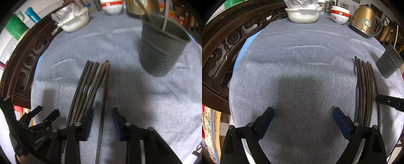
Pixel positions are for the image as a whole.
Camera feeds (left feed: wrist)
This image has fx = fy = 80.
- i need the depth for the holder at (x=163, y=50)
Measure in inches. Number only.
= 2.7
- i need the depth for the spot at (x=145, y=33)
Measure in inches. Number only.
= 3.0
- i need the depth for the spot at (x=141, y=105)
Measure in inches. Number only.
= 4.7
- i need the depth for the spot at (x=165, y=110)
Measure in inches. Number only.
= 4.0
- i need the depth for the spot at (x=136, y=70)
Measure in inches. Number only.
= 5.6
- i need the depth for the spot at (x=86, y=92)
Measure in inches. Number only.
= 5.9
